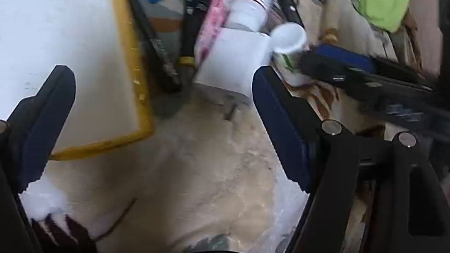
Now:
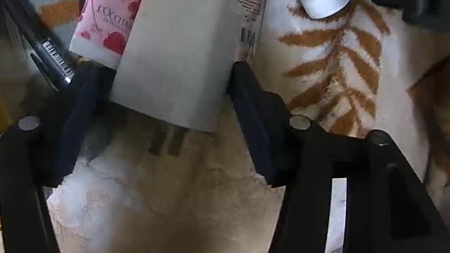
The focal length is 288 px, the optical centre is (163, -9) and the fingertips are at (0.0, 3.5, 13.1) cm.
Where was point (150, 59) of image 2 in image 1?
[226, 64]
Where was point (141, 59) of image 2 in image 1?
[221, 65]
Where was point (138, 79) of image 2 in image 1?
[217, 75]
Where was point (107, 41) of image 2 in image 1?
[202, 52]
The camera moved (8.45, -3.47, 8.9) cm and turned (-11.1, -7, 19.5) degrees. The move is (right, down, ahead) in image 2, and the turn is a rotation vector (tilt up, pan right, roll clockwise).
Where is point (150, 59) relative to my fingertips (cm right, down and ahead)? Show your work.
Same point in image 1: (226, 64)
Lens distortion: small
Corrected for the turn = (226, 64) rotated by (11.1, 7, -19.5) degrees = (274, -22)
Parallax in x = 274 - 150 = 124 px
Pixels from centre = 274 - 163 = 111 px
Depth = (focal length * move right - pixels from centre * move ahead) / parallax = (288 * 8.45 - 111 * 8.9) / 124 = (2433.6 - 987.9) / 124 = 1445.7 / 124 = 11.7 cm
Right of the camera = (x - centre x) * depth / focal length = (150 - 163) * 11.7 / 288 = -0.5 cm
Down from the camera = (y - centre y) * depth / focal length = (59 - (-9)) * 11.7 / 288 = 2.8 cm
Offset = (right, down, depth) - fingertips = (-0.5, 2.8, 11.7) - (0.0, 3.5, 13.1) = (-0.5, -0.7, -1.4) cm
Is that point where the fingertips would close? maybe
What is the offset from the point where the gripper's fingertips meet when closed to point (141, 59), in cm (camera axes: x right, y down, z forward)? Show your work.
Same point in image 1: (221, 65)
Lens distortion: small
Corrected for the turn = (221, 65) rotated by (11.1, 7, -19.5) degrees = (269, -19)
Parallax in x = 269 - 141 = 128 px
Pixels from centre = 269 - 163 = 106 px
Depth = (focal length * move right - pixels from centre * move ahead) / parallax = (288 * 8.45 - 106 * 8.9) / 128 = (2433.6 - 943.4) / 128 = 1490.2 / 128 = 11.6 cm
Right of the camera = (x - centre x) * depth / focal length = (141 - 163) * 11.6 / 288 = -0.9 cm
Down from the camera = (y - centre y) * depth / focal length = (59 - (-9)) * 11.6 / 288 = 2.7 cm
Offset = (right, down, depth) - fingertips = (-0.9, 2.7, 11.6) - (0.0, 3.5, 13.1) = (-0.9, -0.8, -1.5) cm
Is that point where the fingertips would close? maybe
